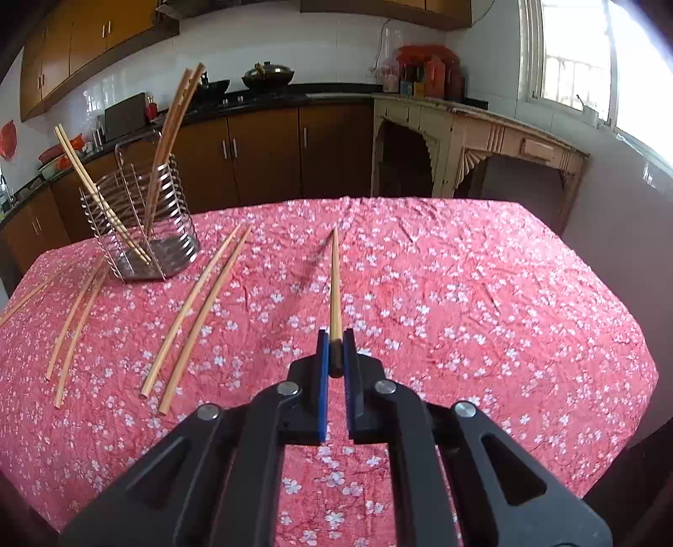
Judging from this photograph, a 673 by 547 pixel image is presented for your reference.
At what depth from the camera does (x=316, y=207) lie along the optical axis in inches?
15.75

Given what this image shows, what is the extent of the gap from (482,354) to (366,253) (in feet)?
0.580

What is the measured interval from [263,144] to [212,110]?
0.363 m

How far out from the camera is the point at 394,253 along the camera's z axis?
0.312 meters

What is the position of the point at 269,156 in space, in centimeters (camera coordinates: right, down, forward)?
(-35.5, -63.8, 126.4)

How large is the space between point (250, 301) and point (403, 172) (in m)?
1.002

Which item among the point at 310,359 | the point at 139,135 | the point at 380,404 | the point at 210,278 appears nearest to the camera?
the point at 380,404

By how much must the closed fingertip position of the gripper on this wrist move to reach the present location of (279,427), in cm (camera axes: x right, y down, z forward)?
(-1.7, 0.7, -6.6)

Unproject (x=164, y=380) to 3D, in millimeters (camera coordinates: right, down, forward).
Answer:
(-146, 90, 172)

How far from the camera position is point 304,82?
144.3cm

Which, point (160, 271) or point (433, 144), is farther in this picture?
point (433, 144)

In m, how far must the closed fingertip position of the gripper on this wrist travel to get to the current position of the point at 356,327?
0.097

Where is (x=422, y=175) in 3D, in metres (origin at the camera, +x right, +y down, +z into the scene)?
(0.378, -0.434, 1.030)

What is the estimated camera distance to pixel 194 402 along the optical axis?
161 millimetres

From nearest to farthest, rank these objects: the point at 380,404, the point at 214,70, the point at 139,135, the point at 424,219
the point at 380,404, the point at 424,219, the point at 139,135, the point at 214,70

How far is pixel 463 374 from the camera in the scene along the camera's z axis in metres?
0.184

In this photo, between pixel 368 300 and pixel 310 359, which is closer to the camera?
pixel 310 359

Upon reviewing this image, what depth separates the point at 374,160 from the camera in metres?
1.290

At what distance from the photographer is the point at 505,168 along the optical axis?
1191 millimetres

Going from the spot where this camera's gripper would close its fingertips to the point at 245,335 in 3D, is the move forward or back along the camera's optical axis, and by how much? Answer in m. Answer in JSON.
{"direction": "forward", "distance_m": 0.085}

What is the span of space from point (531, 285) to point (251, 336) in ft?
1.105

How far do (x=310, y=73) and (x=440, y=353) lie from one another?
6.309 feet

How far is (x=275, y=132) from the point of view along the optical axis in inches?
46.55

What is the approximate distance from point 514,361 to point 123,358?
1.221 feet

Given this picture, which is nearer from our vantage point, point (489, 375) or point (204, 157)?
point (489, 375)

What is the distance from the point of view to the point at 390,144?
122.7 cm

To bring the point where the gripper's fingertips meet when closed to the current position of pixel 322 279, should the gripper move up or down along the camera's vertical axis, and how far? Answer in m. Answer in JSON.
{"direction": "up", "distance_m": 0.032}
